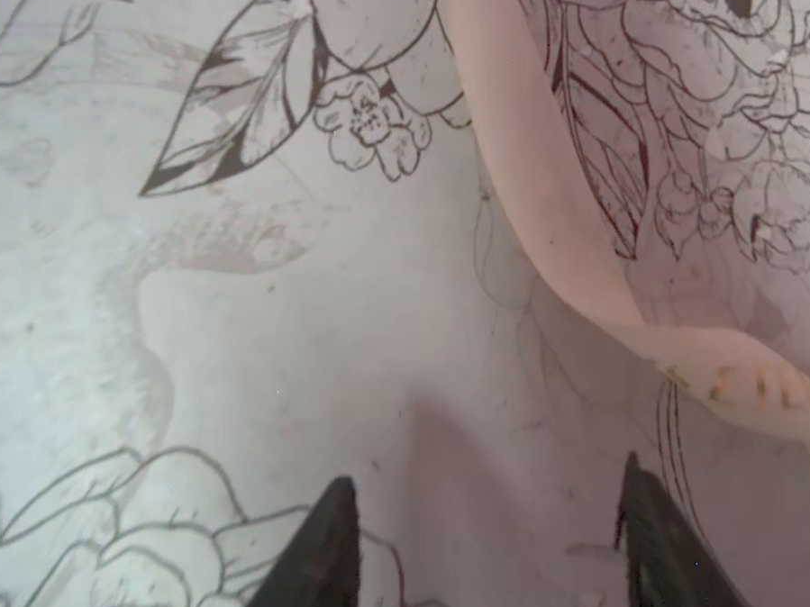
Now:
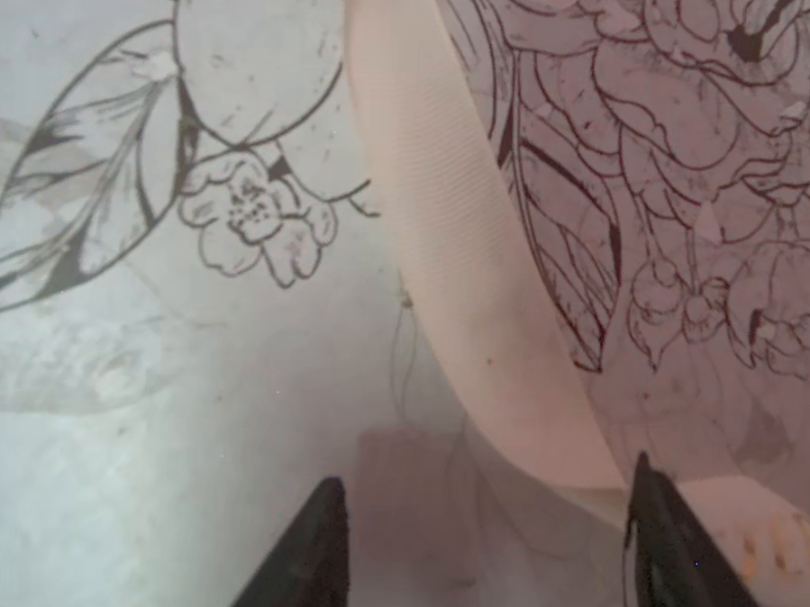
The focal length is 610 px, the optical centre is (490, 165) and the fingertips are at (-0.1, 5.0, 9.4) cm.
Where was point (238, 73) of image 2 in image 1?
[356, 14]
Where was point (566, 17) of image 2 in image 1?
out of view
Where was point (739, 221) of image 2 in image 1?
[739, 143]
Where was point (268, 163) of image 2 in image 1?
[380, 84]
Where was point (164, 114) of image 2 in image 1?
[302, 44]
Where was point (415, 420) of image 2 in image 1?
[492, 291]
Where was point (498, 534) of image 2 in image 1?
[558, 387]
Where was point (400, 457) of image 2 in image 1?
[482, 320]
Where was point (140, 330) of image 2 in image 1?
[285, 209]
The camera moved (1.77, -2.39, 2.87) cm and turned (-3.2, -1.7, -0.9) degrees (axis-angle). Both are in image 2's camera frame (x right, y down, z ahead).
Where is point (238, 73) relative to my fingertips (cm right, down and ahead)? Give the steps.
Same point in image 1: (356, 14)
Lens distortion: small
Without the rotation = (356, 14) rotated by (3.2, 1.7, 0.9) degrees = (376, -24)
Shift in x = 376 − 238 = 138 px
Pixels from centre = 376 − 490 = -114 px
Depth = (focal length × move right − pixels from centre × move ahead) ÷ shift = (610 × 1.77 − (-114) × 2.87) ÷ 138 = (1079.7 − (-327.18)) ÷ 138 = 1406.88 ÷ 138 = 10.2 cm
Right of the camera = (x − centre x) × depth ÷ focal length = (238 − 490) × 10.2 ÷ 610 = -4.2 cm
Down from the camera = (y − centre y) × depth ÷ focal length = (73 − 165) × 10.2 ÷ 610 = -1.5 cm
Offset = (right, down, depth) − fingertips = (-4.2, -1.5, 10.2) − (-0.1, 5.0, 9.4) = (-4.1, -6.5, 0.8) cm
If I closed now, would that point be between the fingertips? no
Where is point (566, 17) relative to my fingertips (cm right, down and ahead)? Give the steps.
Same point in image 1: out of view, so can't triangulate
Depth ≈ 11.7 cm
Right of the camera = (x − centre x) × depth ÷ focal length = (566 − 490) × 11.7 ÷ 610 = 1.5 cm
Down from the camera = (y − centre y) × depth ÷ focal length = (17 − 165) × 11.7 ÷ 610 = -2.8 cm
Offset = (right, down, depth) − fingertips = (1.5, -2.8, 11.7) − (-0.1, 5.0, 9.4) = (1.6, -7.8, 2.3) cm
If I closed now, would that point be between the fingertips? no
